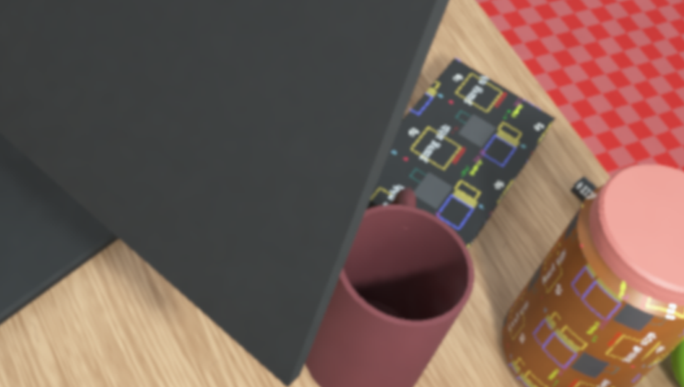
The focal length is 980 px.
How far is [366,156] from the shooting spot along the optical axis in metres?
0.292

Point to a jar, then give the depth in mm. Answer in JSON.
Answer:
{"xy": [623, 286], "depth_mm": 482}

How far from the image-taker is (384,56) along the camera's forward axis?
0.866 feet

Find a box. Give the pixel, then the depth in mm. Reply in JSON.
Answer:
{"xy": [462, 148], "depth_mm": 653}

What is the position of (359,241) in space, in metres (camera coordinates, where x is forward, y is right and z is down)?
(0.531, 0.010, 0.026)

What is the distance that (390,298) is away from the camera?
58.1 cm

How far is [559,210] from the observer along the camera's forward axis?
0.670 m

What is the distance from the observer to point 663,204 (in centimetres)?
49.9

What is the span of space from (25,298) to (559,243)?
0.292 metres

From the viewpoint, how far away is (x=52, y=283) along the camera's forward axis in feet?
1.798

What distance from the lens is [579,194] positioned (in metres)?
0.672

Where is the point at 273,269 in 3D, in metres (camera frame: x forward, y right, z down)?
(0.363, -0.025, 0.028)

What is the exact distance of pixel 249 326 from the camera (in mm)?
401
